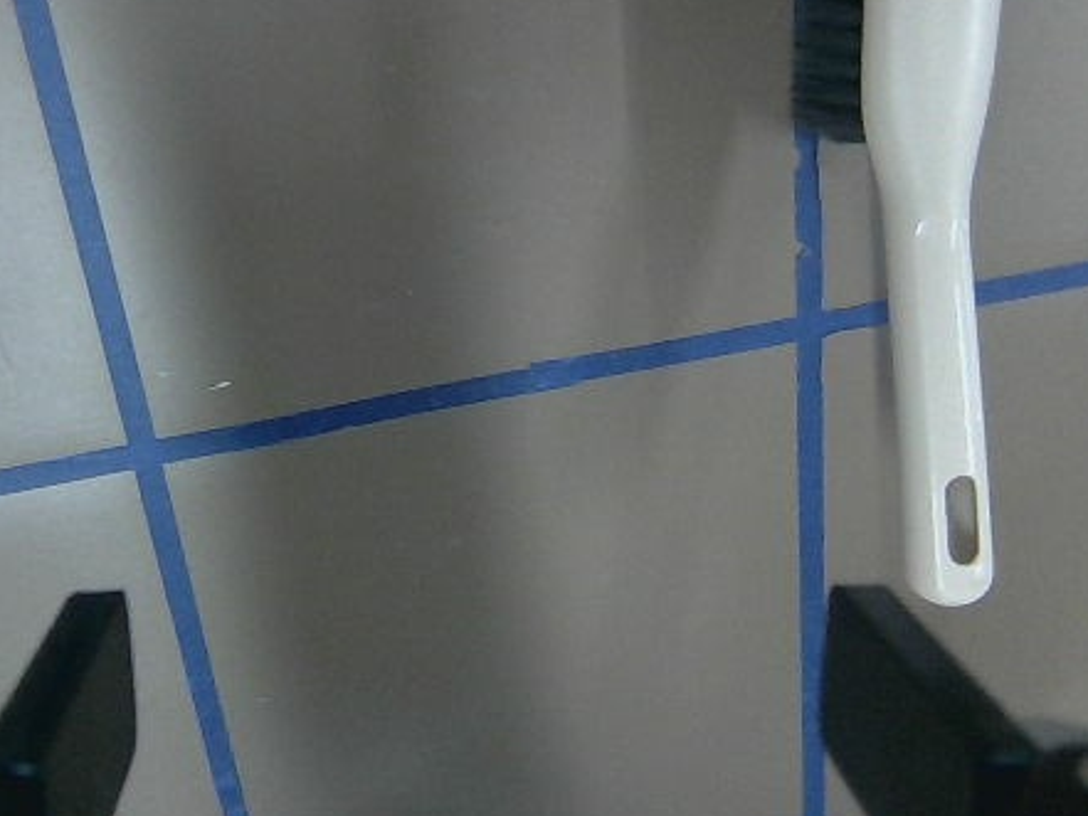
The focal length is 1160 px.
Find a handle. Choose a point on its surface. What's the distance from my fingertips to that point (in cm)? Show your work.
Where the fingertips would meet: pixel (475, 614), depth ≈ 15.9 cm
Handle: pixel (946, 491), depth ≈ 35.0 cm
Ahead = object depth - fingertip depth = 35.0 - 15.9 = 19.1 cm
Right of the fingertips ≈ 15.7 cm
Down from the fingertips ≈ 0.9 cm
Total distance = sqrt(ahead^2 + right^2 + down^2) = sqrt(19.1^2 + 15.7^2 + 0.9^2) = 24.7 cm
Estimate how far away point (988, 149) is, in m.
0.40
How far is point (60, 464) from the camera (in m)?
0.40
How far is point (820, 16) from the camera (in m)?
0.37
